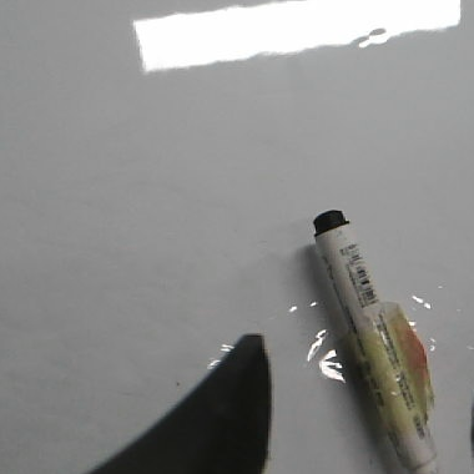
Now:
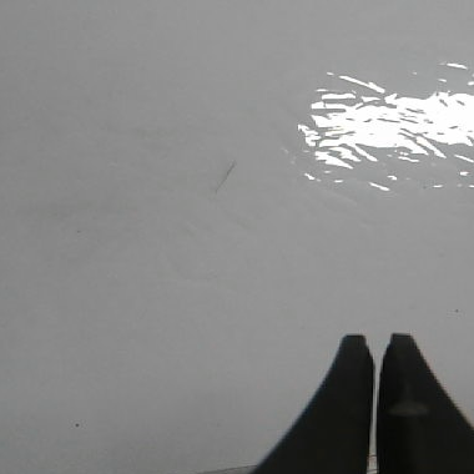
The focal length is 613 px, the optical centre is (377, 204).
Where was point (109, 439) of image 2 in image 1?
out of view
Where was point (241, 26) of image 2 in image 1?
out of view
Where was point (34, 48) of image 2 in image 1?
out of view
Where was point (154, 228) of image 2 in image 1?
out of view
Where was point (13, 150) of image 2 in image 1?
out of view
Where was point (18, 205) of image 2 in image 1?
out of view
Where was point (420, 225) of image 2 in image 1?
hidden
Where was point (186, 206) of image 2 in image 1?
out of view
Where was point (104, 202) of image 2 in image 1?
out of view
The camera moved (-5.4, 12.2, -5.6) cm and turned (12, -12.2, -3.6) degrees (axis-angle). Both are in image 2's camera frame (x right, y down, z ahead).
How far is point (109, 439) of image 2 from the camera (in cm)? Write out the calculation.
In image 1: out of view, so can't triangulate
Depth ≈ 22.8 cm
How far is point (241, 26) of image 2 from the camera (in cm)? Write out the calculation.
In image 1: out of view, so can't triangulate
Depth ≈ 30.7 cm
